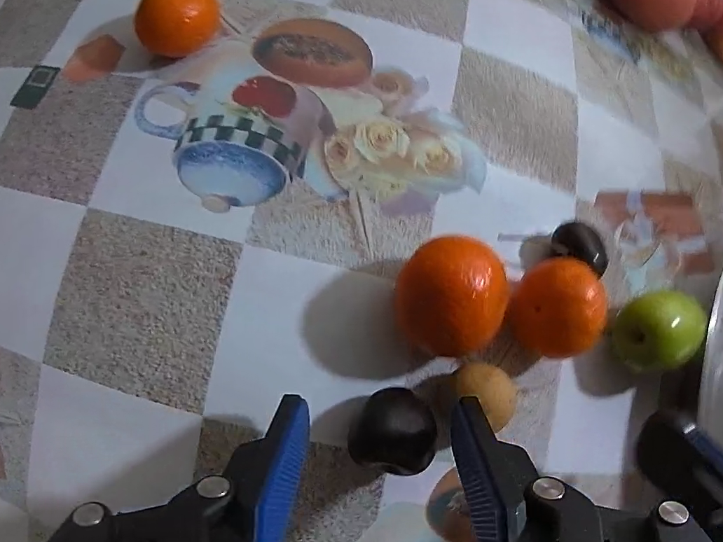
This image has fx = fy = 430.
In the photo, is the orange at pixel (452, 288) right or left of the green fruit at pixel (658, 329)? left
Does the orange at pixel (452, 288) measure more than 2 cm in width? Yes
